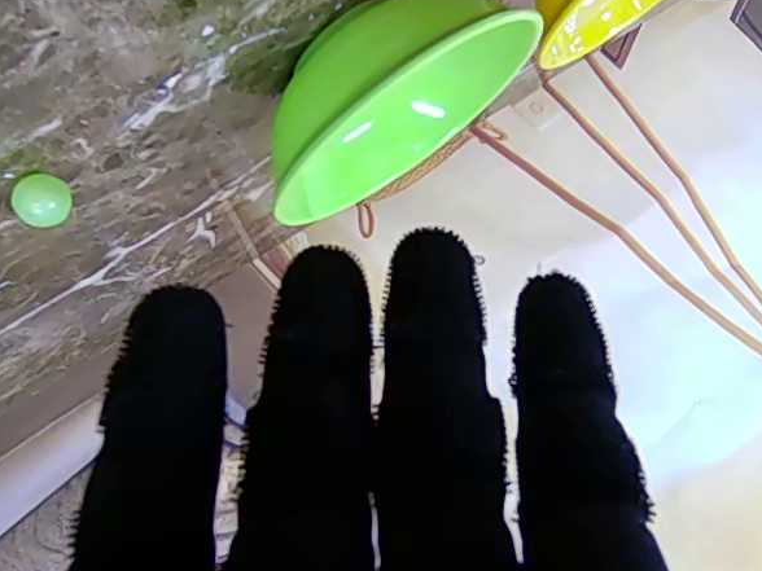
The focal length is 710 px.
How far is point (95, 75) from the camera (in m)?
0.228
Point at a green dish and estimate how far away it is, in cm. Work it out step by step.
Pixel: (415, 60)
Endpoints: (274, 171), (496, 1)
Size in pixels = sqrt((496 - 274)^2 + (171 - 1)^2) = 280 px
True size: about 11.2 cm
Distance = focal length * true size / size in pixels = 710 * 11.2 / 280 = 28.4 cm
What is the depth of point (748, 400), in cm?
76.7
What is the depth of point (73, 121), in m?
0.244
